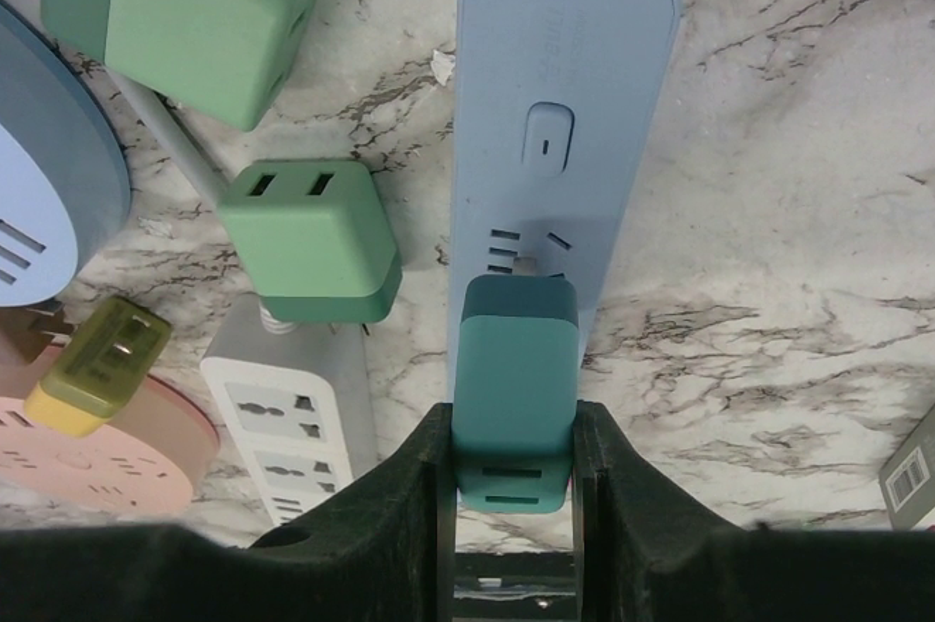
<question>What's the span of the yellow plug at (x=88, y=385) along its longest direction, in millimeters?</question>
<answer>57 millimeters</answer>
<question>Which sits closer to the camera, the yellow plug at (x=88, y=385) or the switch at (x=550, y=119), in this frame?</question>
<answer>the switch</answer>
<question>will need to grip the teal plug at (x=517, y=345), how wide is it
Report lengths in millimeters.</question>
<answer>25 millimeters</answer>
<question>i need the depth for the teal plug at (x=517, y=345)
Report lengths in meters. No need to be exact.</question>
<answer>0.13 meters</answer>
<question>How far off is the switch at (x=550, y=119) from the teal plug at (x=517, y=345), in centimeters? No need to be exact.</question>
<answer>5 centimeters</answer>
